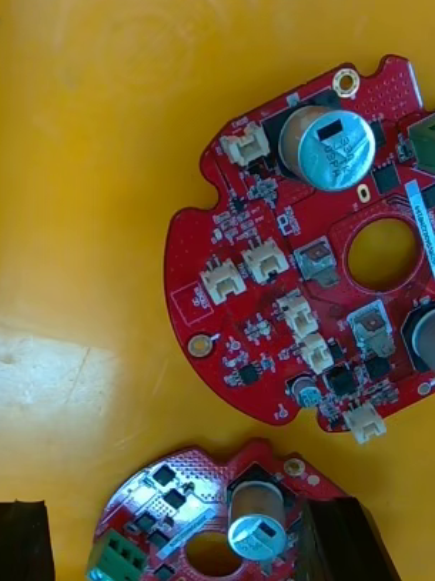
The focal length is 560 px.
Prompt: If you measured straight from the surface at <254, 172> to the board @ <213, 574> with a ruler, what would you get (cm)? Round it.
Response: 14 cm

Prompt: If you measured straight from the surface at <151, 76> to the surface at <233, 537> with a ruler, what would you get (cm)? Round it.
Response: 12 cm

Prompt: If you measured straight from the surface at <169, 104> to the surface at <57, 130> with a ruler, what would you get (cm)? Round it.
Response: 3 cm

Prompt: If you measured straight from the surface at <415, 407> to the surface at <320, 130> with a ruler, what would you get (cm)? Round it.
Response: 10 cm

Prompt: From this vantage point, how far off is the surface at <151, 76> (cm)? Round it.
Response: 13 cm

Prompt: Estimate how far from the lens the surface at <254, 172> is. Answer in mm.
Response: 124 mm

